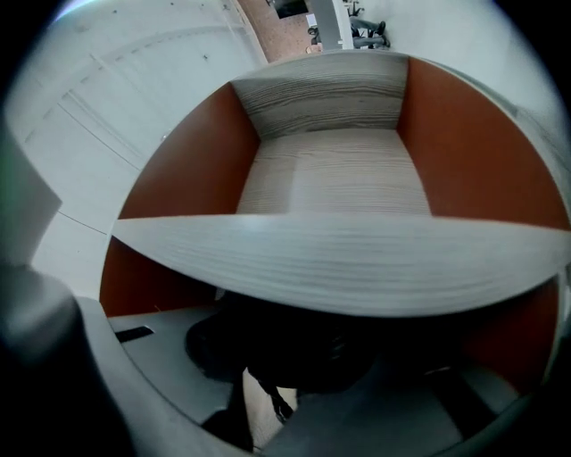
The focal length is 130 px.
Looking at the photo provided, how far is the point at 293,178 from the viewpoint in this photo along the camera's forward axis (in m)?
0.19

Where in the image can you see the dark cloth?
(294, 353)

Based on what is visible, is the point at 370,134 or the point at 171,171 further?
the point at 370,134

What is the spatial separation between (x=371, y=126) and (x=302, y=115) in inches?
4.87

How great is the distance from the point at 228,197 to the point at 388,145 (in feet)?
0.86

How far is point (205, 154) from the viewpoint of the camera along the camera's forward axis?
13.6cm

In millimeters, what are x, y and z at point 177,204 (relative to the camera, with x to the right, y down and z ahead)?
(-105, -21, 110)

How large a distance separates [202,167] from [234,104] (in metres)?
0.13

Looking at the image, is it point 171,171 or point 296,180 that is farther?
point 296,180

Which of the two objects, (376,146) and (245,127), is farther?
(245,127)

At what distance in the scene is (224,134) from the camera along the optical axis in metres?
0.16

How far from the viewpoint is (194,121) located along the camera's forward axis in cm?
11.1

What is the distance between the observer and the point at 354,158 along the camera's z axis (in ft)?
0.57

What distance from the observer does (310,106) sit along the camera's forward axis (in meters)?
0.17

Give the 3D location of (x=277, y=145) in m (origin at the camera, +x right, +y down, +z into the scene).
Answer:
(-0.015, -0.151, 0.229)

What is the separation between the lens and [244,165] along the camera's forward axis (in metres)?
0.21

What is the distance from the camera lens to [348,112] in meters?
0.17

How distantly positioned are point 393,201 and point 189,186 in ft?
0.77
